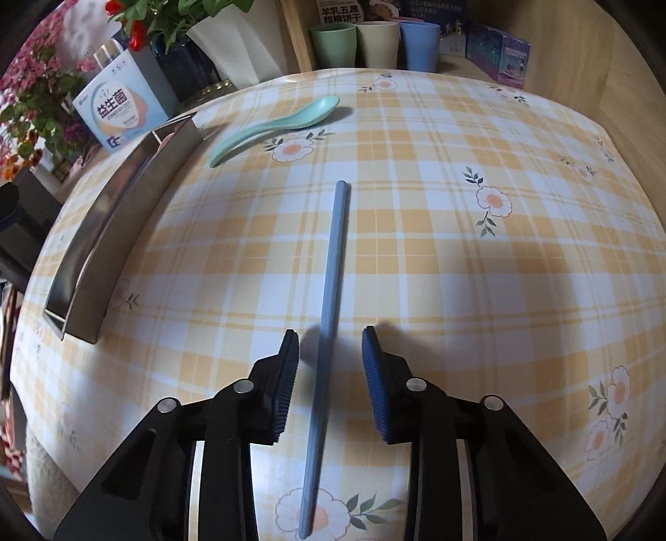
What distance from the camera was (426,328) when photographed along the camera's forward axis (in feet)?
0.409

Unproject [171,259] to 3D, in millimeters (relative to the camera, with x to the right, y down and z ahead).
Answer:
(-125, -14, 177)

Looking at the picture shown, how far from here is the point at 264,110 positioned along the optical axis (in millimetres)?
271

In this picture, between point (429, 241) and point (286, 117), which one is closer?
point (429, 241)

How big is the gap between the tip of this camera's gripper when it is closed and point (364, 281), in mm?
41

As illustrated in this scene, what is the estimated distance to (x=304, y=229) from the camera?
16.6 cm

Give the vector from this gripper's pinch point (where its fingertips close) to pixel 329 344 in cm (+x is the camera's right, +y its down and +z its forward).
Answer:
(-0.1, -0.2, 0.0)

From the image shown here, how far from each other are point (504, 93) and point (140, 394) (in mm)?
539

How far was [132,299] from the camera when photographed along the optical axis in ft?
0.551

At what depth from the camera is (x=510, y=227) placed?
142 mm

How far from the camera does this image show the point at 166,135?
260 millimetres

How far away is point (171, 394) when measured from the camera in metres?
0.128

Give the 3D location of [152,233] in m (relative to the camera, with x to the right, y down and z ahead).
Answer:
(-0.165, -0.040, 0.199)

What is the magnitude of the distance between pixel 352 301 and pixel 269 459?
9.7 cm

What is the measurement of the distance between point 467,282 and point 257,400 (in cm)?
12.2

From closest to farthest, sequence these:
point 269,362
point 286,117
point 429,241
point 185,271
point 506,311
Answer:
point 269,362, point 506,311, point 429,241, point 185,271, point 286,117

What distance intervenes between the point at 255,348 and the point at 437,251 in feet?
0.390

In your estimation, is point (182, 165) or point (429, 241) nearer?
point (429, 241)

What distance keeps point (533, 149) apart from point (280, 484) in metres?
0.343

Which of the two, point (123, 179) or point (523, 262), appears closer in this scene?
point (523, 262)

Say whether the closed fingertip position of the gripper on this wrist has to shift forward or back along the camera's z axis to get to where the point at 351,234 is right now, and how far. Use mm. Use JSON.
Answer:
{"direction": "forward", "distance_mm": 29}

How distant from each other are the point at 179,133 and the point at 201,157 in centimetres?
4.2

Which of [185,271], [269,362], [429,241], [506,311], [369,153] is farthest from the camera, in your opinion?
[369,153]

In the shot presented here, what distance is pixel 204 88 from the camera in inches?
18.48

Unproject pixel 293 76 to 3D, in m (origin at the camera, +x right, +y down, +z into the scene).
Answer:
(-0.052, -0.296, 0.294)

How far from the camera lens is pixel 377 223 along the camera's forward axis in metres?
0.159

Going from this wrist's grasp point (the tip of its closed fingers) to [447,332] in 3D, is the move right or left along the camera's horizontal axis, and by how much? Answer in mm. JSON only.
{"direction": "right", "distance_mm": 60}
